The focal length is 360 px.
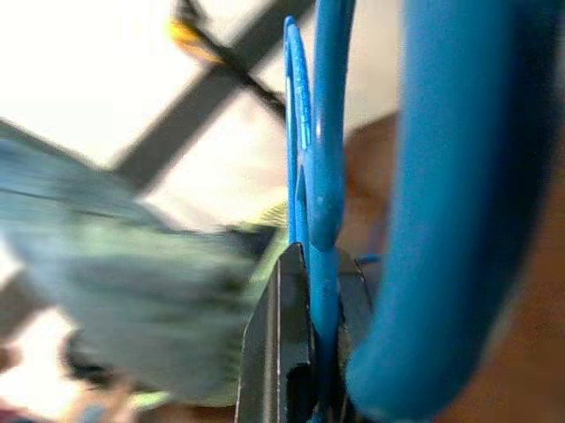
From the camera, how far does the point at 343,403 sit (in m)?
0.066

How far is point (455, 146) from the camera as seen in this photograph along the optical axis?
7.1 centimetres

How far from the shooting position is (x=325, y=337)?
0.069 meters

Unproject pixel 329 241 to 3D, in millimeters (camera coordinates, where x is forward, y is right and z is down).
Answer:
(69, 9, 7)

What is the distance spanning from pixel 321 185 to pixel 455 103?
0.109ft

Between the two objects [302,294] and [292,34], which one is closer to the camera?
[302,294]

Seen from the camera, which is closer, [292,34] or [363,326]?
[363,326]

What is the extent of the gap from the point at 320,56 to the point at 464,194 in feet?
0.126

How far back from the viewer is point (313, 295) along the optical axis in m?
0.071

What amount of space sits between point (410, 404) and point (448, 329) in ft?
0.051

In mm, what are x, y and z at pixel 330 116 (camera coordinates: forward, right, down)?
(63, 9, -16)

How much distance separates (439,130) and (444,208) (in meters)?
0.016

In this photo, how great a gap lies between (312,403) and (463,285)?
0.037 meters

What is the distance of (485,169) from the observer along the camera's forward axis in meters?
0.070

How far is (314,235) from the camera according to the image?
0.068 metres

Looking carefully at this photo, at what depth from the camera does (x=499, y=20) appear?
0.229ft

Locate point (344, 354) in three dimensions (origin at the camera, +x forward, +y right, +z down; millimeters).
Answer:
(67, 12, 28)

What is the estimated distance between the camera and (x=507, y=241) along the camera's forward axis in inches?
2.84

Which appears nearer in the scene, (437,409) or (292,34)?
(437,409)

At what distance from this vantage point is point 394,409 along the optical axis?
65 millimetres
